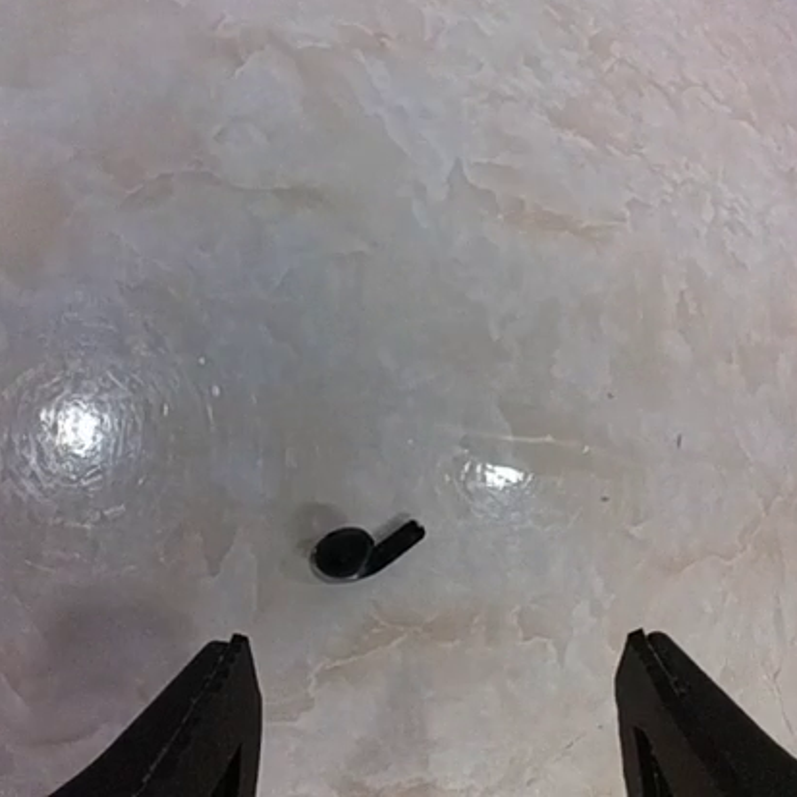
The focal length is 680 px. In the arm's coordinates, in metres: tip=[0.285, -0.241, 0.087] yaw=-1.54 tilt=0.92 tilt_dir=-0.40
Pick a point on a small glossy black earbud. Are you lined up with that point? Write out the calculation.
Small glossy black earbud: pixel (346, 554)
Where the gripper would land if lowered straight down: (285, 632)
Error right in the image ≈ 0.014 m
Error up in the image ≈ 0.021 m
Image right, in the arm's axes = (cos(yaw), sin(yaw)) = (cos(-1.54), sin(-1.54)) = (0.031, -1.000)
Image up, in the arm's axes = (-sin(yaw), cos(yaw)) = (1.000, 0.031)
Move = error right · image right + error up · image up = 0.014 · (0.031, -1.000) + 0.021 · (1.000, 0.031) = (0.021, -0.013) m
New position = tip + move = (0.285, -0.241) + (0.021, -0.013) = (0.306, -0.254) m
Distance to move = √(0.021² + (-0.013)²) = 0.025 m
Lined up (within 0.02 m)? 0.025 ≥ 0.02, so no
